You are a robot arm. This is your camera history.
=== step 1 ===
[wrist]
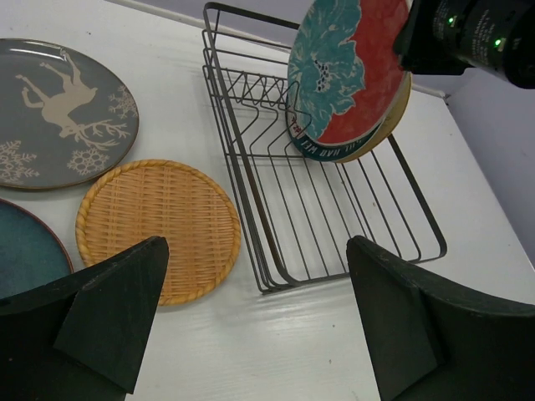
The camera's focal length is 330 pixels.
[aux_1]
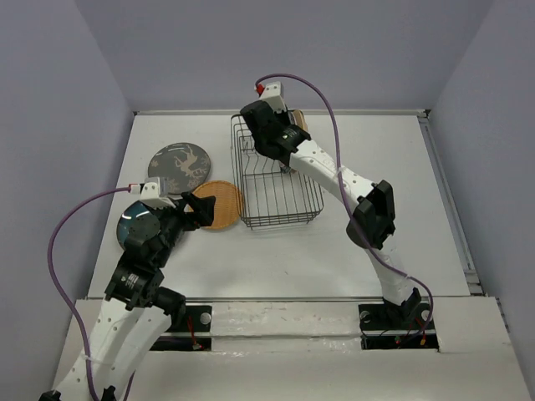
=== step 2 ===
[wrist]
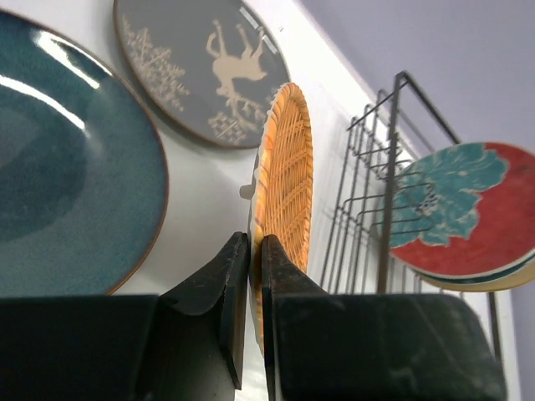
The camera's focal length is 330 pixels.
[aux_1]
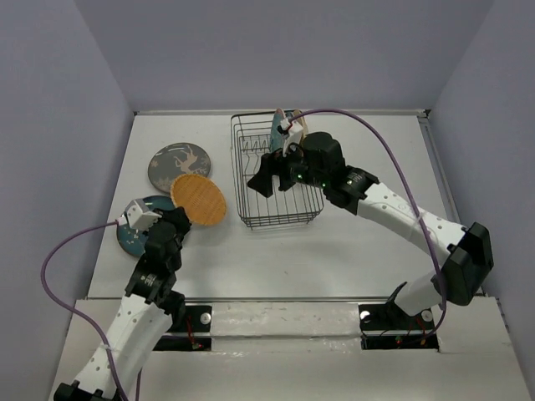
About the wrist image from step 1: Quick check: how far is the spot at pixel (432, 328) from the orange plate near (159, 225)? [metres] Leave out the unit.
0.343

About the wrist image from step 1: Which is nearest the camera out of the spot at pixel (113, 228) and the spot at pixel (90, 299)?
spot at pixel (90, 299)

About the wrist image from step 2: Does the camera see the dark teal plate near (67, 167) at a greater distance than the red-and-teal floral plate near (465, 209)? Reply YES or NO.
NO

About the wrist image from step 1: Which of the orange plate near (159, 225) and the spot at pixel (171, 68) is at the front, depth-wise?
orange plate near (159, 225)

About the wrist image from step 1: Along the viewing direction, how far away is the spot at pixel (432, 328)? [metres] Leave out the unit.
0.073

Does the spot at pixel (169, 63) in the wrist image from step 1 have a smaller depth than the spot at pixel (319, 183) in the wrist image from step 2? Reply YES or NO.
NO

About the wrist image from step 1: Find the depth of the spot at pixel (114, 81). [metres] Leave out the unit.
0.427

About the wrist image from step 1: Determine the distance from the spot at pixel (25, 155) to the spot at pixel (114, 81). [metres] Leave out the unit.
0.149

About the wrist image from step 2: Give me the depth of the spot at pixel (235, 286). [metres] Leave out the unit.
0.090

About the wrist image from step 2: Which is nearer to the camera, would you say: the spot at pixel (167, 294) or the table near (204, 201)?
spot at pixel (167, 294)

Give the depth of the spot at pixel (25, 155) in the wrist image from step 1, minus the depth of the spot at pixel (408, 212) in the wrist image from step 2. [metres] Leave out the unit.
-0.119

